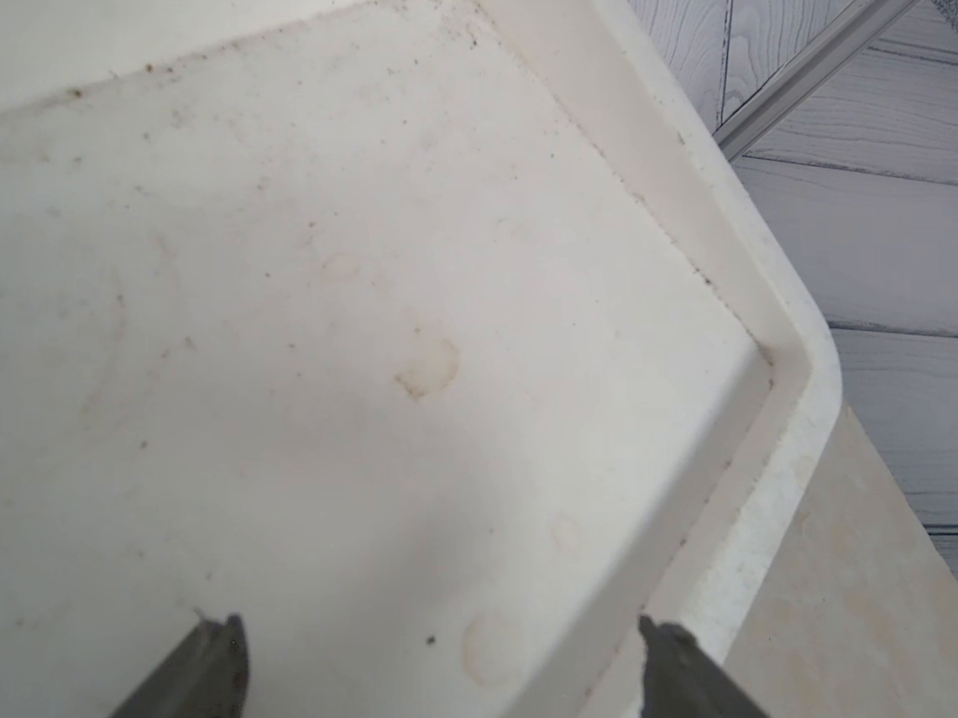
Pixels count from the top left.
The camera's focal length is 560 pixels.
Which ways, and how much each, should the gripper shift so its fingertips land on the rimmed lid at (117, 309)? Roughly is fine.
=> 6 cm left, 4 cm up and 4 cm forward.
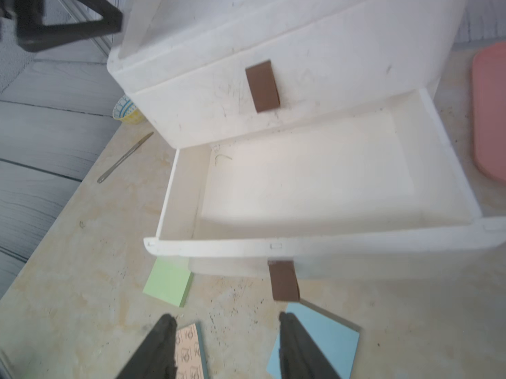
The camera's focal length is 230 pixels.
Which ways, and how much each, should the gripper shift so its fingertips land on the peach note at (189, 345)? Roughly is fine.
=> 6 cm left, 22 cm down and 12 cm forward.
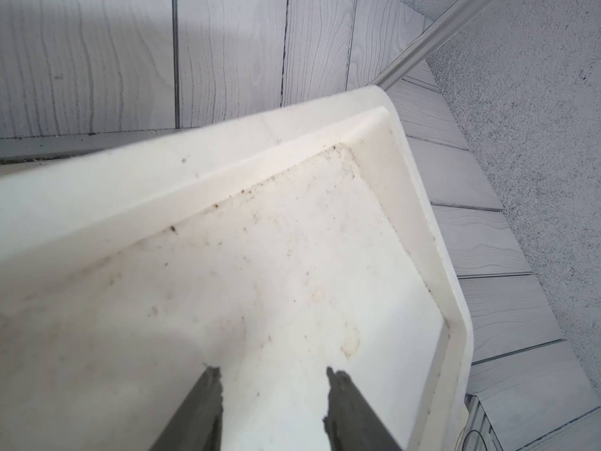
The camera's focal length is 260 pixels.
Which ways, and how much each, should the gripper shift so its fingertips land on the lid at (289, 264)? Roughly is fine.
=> 1 cm right, 1 cm up and 5 cm forward.
